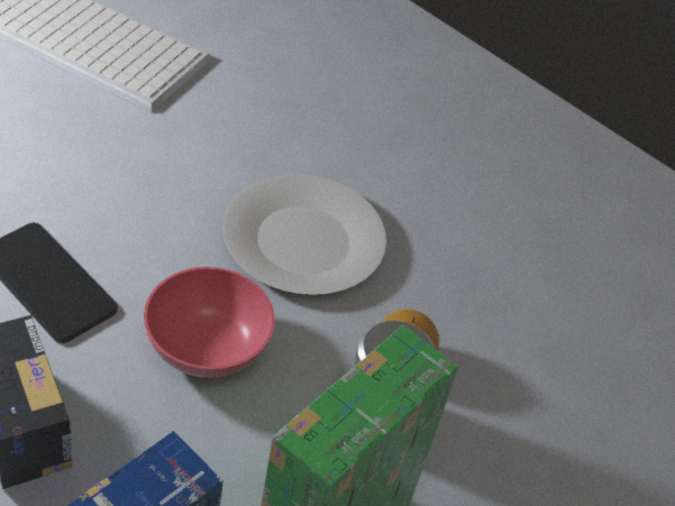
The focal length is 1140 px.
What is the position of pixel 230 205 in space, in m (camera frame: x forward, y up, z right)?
(1.277, 0.053, -0.120)

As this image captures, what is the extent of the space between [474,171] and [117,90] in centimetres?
45.2

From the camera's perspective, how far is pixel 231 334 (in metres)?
1.17

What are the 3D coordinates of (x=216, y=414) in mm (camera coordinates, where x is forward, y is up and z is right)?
(1109, -158, -118)

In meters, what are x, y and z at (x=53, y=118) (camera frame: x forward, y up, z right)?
(1.360, 0.163, -0.344)

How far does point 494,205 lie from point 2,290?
575 millimetres

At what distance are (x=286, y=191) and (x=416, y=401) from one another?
0.49m

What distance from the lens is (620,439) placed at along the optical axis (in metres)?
1.16

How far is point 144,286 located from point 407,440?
16.22 inches

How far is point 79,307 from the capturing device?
1.16m

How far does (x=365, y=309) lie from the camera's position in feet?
4.02

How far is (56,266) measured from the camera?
1195mm

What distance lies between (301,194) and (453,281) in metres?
0.20

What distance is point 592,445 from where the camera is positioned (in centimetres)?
114.6

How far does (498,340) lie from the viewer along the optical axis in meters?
1.22

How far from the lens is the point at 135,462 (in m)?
0.97

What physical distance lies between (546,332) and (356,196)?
0.869ft

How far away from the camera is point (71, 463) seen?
1.04 m
